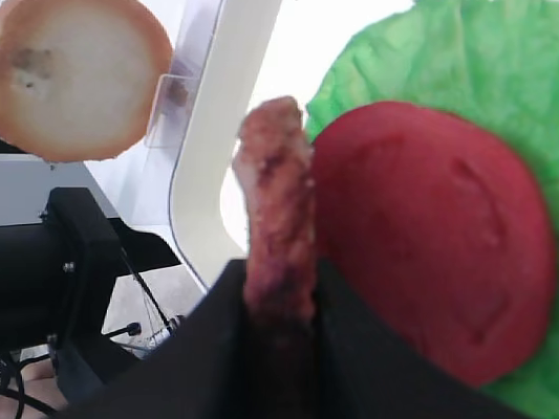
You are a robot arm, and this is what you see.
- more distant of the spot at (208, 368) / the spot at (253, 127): the spot at (253, 127)
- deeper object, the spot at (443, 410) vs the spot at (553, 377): the spot at (553, 377)
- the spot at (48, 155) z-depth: 263 millimeters
